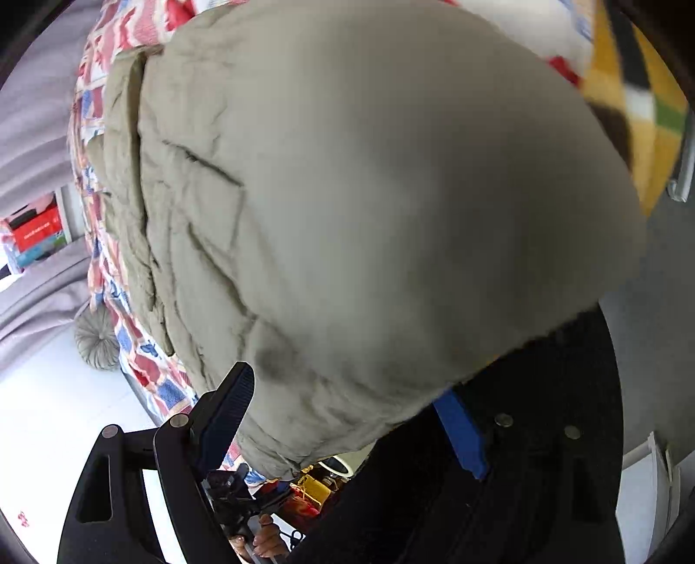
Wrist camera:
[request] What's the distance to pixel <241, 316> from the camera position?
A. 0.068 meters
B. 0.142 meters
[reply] B. 0.142 meters
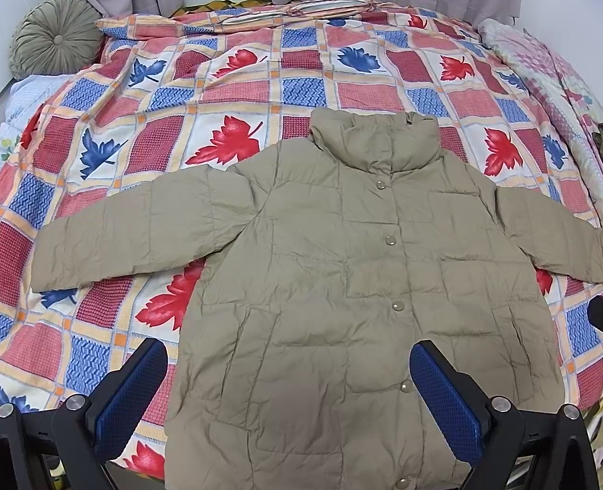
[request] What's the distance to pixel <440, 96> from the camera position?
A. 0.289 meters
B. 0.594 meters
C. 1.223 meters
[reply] B. 0.594 meters
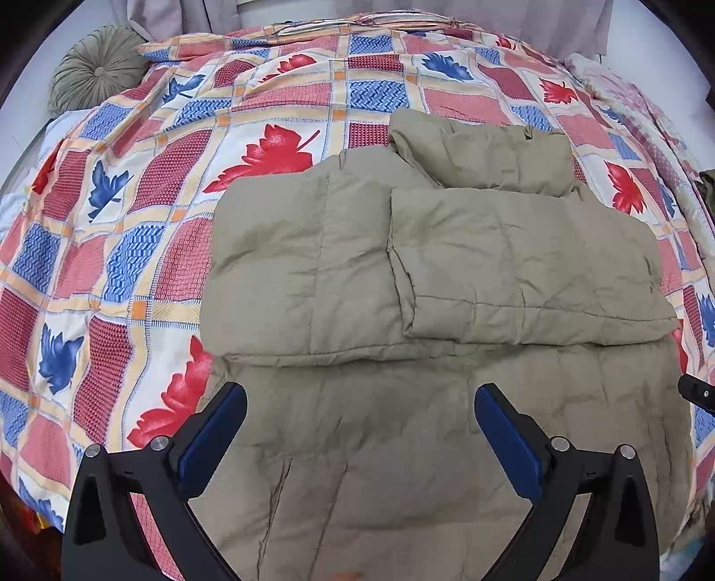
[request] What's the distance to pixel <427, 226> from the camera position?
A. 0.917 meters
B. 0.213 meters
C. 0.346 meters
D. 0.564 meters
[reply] B. 0.213 meters
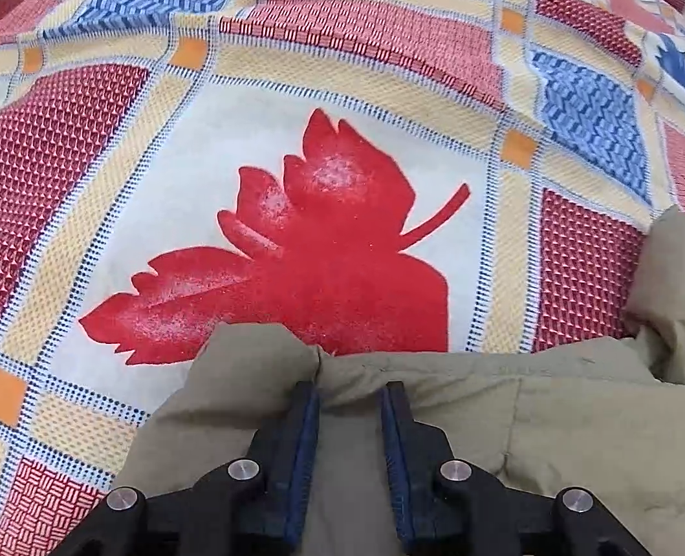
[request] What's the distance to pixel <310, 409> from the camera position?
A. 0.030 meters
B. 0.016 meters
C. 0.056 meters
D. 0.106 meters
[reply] D. 0.106 meters
